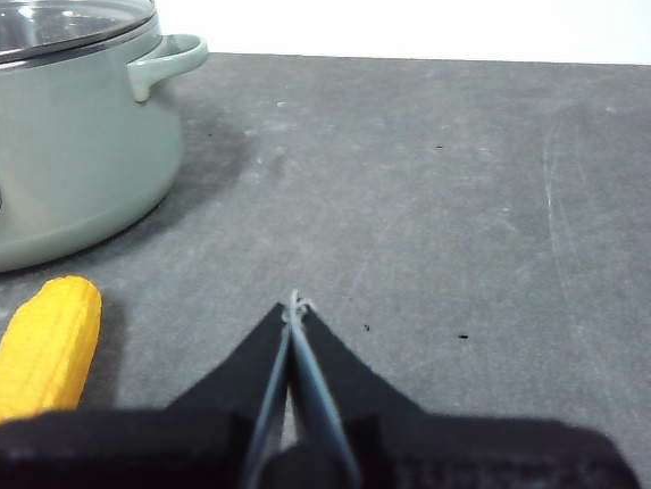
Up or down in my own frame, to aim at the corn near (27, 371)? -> down
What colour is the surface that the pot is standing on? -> Grey
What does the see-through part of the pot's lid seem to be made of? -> Clear glass
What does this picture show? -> A gripper points out over a grey surface, with a pale green lidded pot and a yellow object that looks like corn on the left.
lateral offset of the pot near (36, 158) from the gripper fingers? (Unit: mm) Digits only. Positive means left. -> +142
